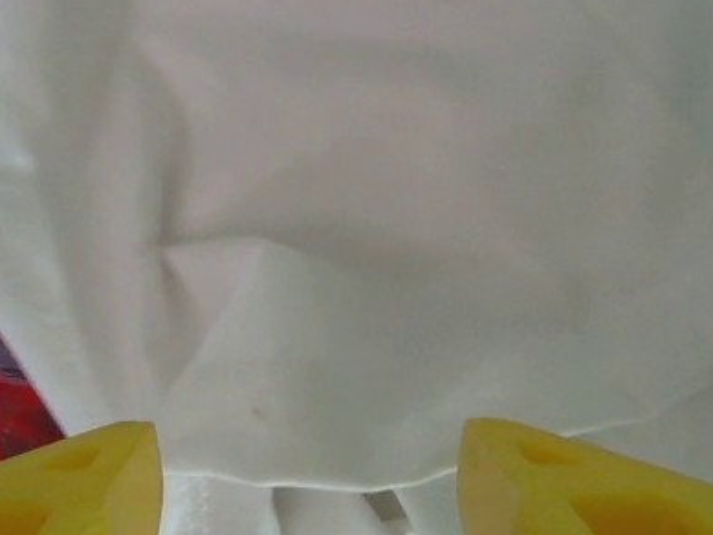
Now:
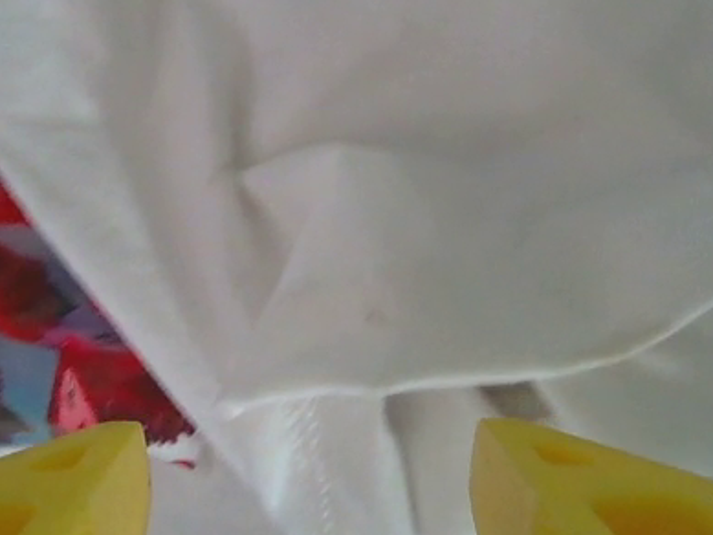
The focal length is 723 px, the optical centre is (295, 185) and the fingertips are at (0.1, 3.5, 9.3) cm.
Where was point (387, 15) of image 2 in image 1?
[318, 133]
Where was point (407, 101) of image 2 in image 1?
[326, 212]
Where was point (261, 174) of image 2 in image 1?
[186, 253]
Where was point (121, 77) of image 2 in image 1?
[60, 139]
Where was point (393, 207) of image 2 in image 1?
[300, 312]
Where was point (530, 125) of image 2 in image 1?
[429, 256]
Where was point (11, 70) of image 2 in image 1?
out of view
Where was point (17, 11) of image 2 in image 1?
out of view
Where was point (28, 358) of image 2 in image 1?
out of view
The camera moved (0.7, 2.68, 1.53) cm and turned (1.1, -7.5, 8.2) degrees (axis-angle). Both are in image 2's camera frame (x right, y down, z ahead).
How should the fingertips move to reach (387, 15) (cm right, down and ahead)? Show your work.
Same point in image 1: (318, 133)
Lens distortion: small
With the camera's turn undone = (318, 133) rotated by (-1.1, 7.5, -8.2) degrees = (406, 137)
Parallax in y = 137 - 15 = 122 px
Pixels from centre = 137 - 185 = -48 px
Depth = (focal length * move down - pixels from centre * move ahead) / parallax = (723 * 2.68 - (-48) * 1.53) / 122 = (1937.64 - (-73.44)) / 122 = 2011.08 / 122 = 16.5 cm
Right of the camera = (x - centre x) * depth / focal length = (387 - 295) * 16.5 / 723 = 2.1 cm
Down from the camera = (y - centre y) * depth / focal length = (15 - 185) * 16.5 / 723 = -3.9 cm
Offset = (right, down, depth) - fingertips = (2.1, -3.9, 16.5) - (0.1, 3.5, 9.3) = (2.0, -7.4, 7.2) cm
If I closed now, would that point be between the fingertips? no
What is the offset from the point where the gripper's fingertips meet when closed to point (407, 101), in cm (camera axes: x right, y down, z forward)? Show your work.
Same point in image 1: (326, 212)
Lens distortion: small
With the camera's turn undone = (326, 212) rotated by (-1.1, 7.5, -8.2) degrees = (426, 215)
Parallax in y = 215 - 101 = 114 px
Pixels from centre = 215 - 185 = 30 px
Depth = (focal length * move down - pixels from centre * move ahead) / parallax = (723 * 2.68 - 30 * 1.53) / 114 = (1937.64 - 45.9) / 114 = 1891.74 / 114 = 16.6 cm
Right of the camera = (x - centre x) * depth / focal length = (407 - 295) * 16.6 / 723 = 2.6 cm
Down from the camera = (y - centre y) * depth / focal length = (101 - 185) * 16.6 / 723 = -1.9 cm
Offset = (right, down, depth) - fingertips = (2.6, -1.9, 16.6) - (0.1, 3.5, 9.3) = (2.5, -5.4, 7.3) cm
If I closed now, would that point be between the fingertips? no
